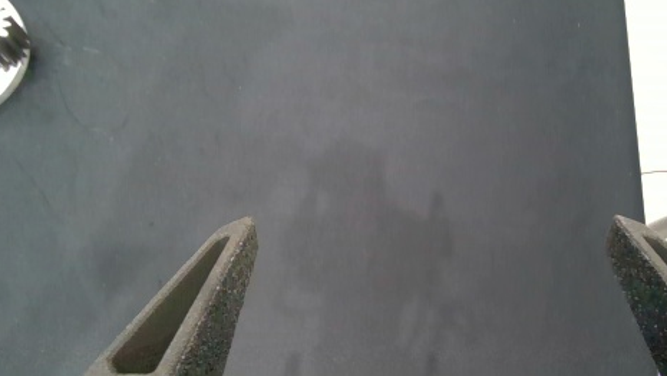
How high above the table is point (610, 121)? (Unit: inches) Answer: 0.0
